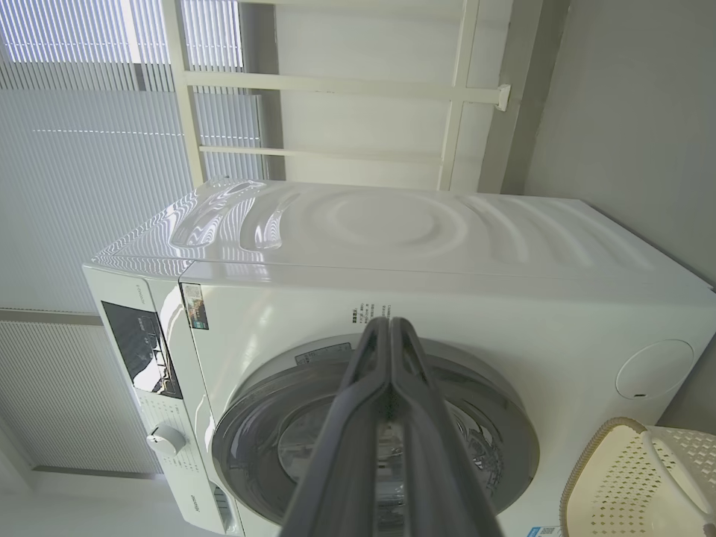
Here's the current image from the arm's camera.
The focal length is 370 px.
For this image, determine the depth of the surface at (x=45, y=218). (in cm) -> 135.8 cm
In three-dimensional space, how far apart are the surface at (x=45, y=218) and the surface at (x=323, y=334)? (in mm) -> 1451 mm
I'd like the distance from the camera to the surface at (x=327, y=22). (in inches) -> 39.1 in
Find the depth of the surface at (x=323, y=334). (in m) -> 0.433 m
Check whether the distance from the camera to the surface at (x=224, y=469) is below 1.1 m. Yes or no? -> Yes
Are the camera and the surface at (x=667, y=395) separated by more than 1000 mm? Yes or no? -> No
